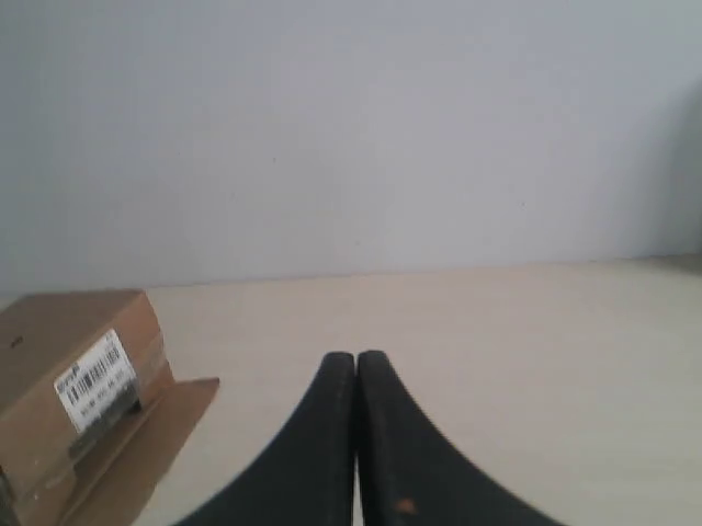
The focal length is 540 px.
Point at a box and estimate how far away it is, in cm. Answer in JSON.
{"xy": [86, 377], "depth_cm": 41.9}
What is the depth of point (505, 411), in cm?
44.2
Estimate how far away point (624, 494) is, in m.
0.353
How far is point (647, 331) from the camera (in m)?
0.519
